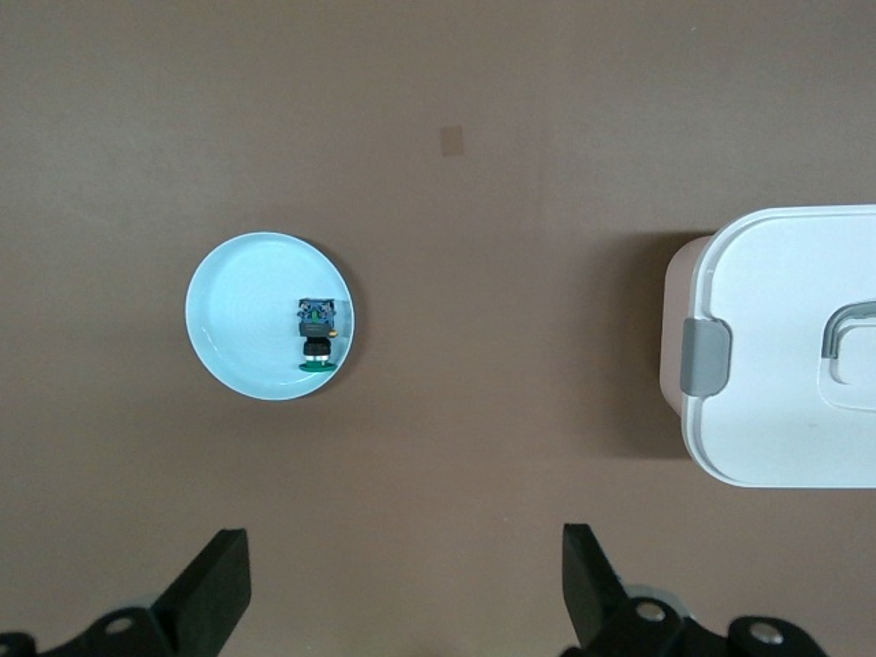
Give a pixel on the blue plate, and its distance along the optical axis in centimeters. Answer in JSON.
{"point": [240, 322], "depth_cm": 59.5}

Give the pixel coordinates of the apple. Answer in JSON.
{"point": null}

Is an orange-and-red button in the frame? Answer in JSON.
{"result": false}

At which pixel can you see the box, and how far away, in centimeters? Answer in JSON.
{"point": [780, 356], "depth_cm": 43.1}

